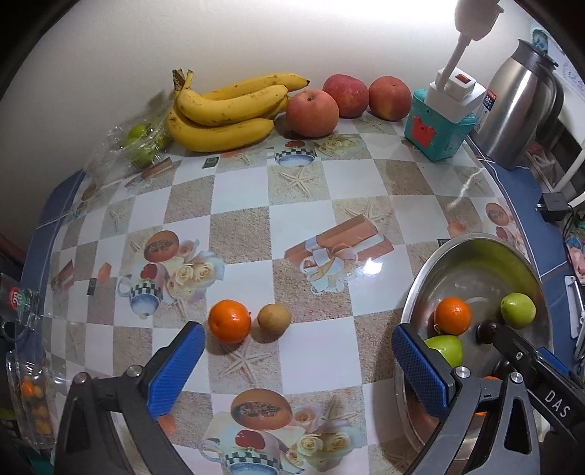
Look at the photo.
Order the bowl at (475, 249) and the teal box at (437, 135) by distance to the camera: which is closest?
The bowl.
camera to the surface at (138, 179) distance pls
28.2 cm.
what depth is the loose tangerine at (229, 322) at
16.3 cm.
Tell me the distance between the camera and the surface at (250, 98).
23.7 cm.
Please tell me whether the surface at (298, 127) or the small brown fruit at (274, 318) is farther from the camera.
The surface at (298, 127).
